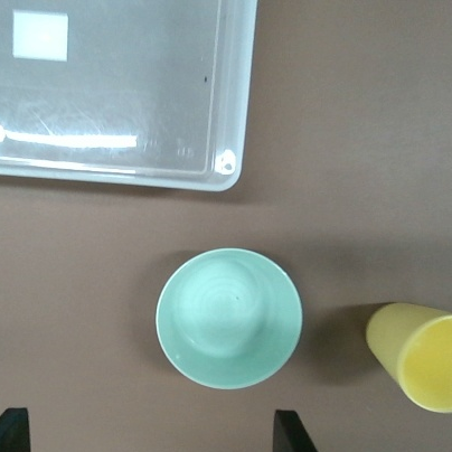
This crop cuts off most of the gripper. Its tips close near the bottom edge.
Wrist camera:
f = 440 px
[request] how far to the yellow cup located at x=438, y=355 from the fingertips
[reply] 31.2 cm
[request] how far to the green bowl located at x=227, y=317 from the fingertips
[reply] 24.4 cm
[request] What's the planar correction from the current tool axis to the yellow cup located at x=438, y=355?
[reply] right by 23.4 cm; down by 2.6 cm
